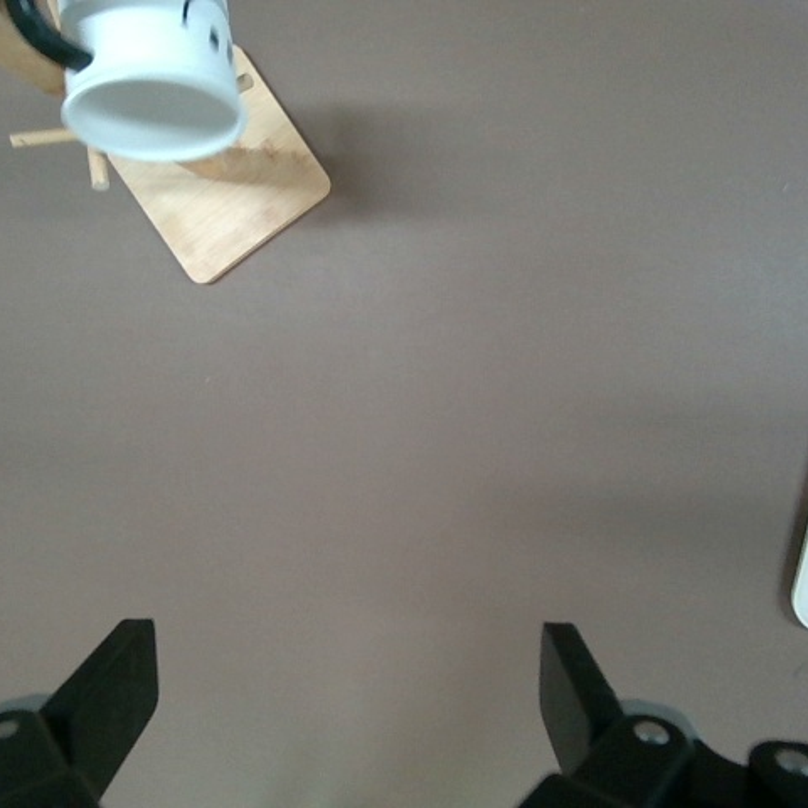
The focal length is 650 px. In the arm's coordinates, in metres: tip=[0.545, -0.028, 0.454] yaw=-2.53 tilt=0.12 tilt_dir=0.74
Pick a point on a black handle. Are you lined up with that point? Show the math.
Black handle: at (34, 26)
Going straight down, the gripper lands at: (436, 425)
Error right in the picture ≈ -0.169 m
Error up in the picture ≈ 0.229 m
Picture right, in the arm's axes = (cos(yaw), sin(yaw)) = (cos(-2.53), sin(-2.53)) = (-0.819, -0.574)
Picture up, in the arm's axes = (-sin(yaw), cos(yaw)) = (0.574, -0.819)
Move = error right × picture right + error up × picture up = -0.169 × (-0.819, -0.574) + 0.229 × (0.574, -0.819) = (0.270, -0.091) m
New position = tip + move = (0.545, -0.028) + (0.270, -0.091) = (0.815, -0.119) m
Distance to move = √(0.270² + (-0.091)²) = 0.285 m
Lined up (within 0.02 m)? 0.285 ≥ 0.02, so no
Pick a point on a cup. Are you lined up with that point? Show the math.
Cup: at (150, 63)
Going straight down, the gripper lands at: (436, 425)
Error right in the picture ≈ -0.120 m
Error up in the picture ≈ 0.215 m
Picture right, in the arm's axes = (cos(yaw), sin(yaw)) = (cos(-2.53), sin(-2.53)) = (-0.819, -0.574)
Picture up, in the arm's axes = (-sin(yaw), cos(yaw)) = (0.574, -0.819)
Move = error right × picture right + error up × picture up = -0.120 × (-0.819, -0.574) + 0.215 × (0.574, -0.819) = (0.222, -0.107) m
New position = tip + move = (0.545, -0.028) + (0.222, -0.107) = (0.767, -0.135) m
Distance to move = √(0.222² + (-0.107)²) = 0.246 m
Lined up (within 0.02 m)? 0.246 ≥ 0.02, so no
